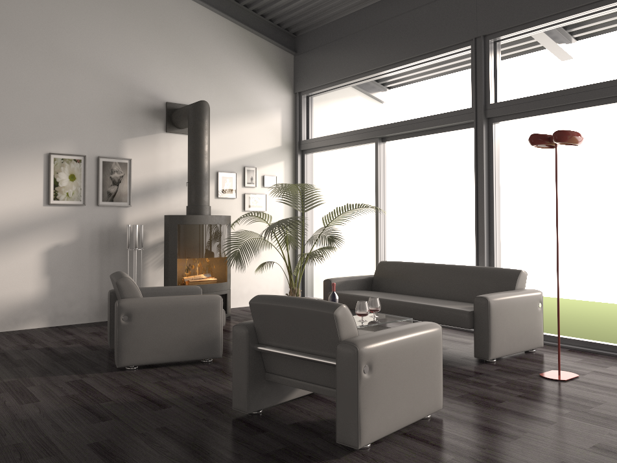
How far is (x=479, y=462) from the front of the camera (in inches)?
107

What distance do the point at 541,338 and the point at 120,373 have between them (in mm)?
3540

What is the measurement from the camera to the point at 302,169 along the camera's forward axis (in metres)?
8.42

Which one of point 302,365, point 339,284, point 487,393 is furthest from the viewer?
point 339,284

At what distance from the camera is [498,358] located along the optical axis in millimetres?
4833

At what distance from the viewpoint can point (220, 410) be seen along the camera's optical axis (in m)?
3.51

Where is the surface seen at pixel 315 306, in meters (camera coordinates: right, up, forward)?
(0.04, -0.39, 2.99)

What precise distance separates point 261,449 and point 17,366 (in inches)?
106

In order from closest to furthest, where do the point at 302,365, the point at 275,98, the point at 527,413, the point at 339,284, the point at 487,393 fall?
1. the point at 302,365
2. the point at 527,413
3. the point at 487,393
4. the point at 339,284
5. the point at 275,98

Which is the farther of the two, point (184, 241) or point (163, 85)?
point (163, 85)

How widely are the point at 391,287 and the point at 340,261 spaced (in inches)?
110

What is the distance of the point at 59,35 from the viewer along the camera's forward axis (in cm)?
642

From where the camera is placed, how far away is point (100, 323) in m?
6.60

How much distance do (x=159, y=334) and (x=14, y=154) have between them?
3.05m

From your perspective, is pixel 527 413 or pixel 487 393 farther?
pixel 487 393

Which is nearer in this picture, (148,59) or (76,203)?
(76,203)

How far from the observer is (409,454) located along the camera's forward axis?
2818mm

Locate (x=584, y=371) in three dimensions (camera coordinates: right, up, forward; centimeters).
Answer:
(209, -106, 438)

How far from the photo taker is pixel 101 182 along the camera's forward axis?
6.71 meters

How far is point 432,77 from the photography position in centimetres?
884

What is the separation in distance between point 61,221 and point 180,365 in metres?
2.80

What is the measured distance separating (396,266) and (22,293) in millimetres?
4052

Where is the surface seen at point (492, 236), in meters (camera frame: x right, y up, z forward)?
(1.89, -0.05, 5.90)
